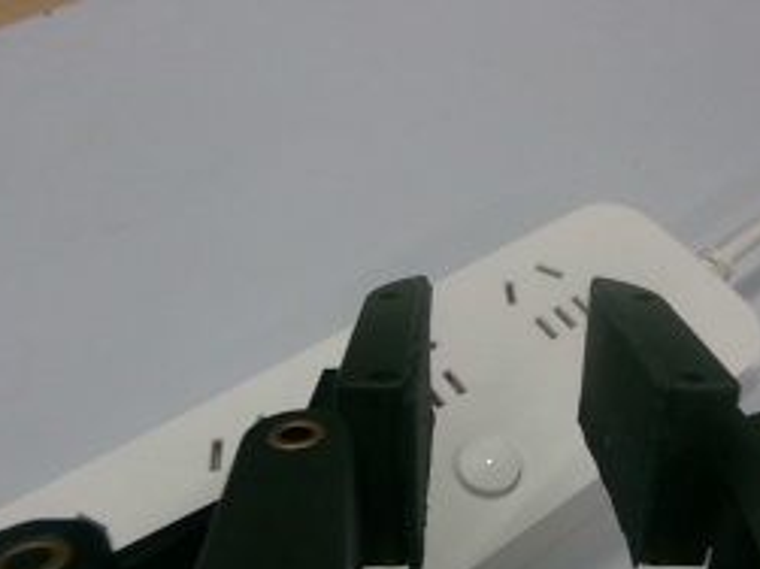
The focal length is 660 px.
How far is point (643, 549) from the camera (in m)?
0.09
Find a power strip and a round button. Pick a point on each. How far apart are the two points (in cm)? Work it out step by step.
Power strip: at (513, 491), depth: about 14.6 cm
Round button: at (489, 458), depth: about 14.9 cm
Gap in the image plane: about 0.9 cm
Depth gap = 14.9 - 14.6 = 0.3 cm
Distance = sqrt(gap in the image plane^2 + depth gap^2) = sqrt(0.9^2 + 0.3^2) = 0.9 cm
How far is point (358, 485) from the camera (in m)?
0.08
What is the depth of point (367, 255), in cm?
22.2
